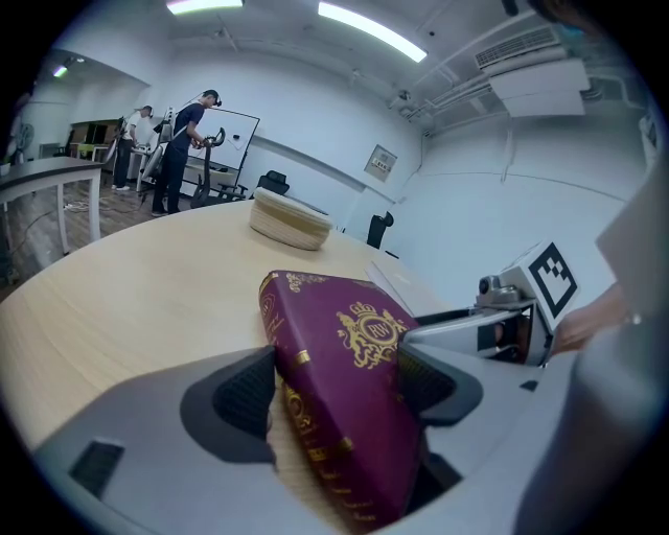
The range from the camera to the point at (412, 149) is 2.31 m.
Of the point at (260, 130) and the point at (310, 403), the shallower in depth is the point at (310, 403).
Measured from the camera, the point at (330, 183) is 2.55 m away.
The actual distance between the point at (258, 153) and the point at (297, 386) is close to 3.13 m.
Checking the point at (297, 386) against the point at (195, 233), the one with less depth is the point at (297, 386).
Measured from the camera, the point at (258, 153) is 2.13 m away.
A string stretched from the point at (310, 403) to the point at (260, 130) would measure 3.18 m.
